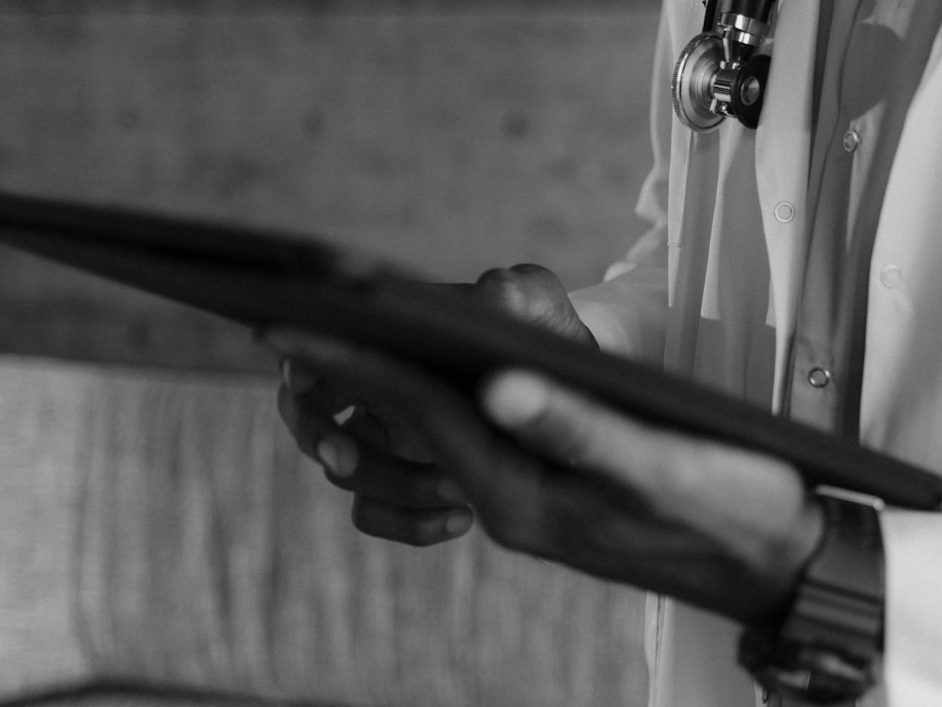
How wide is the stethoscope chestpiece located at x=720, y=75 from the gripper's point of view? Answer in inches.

1.6 in

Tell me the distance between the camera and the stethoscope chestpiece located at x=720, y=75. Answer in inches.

34.6 in

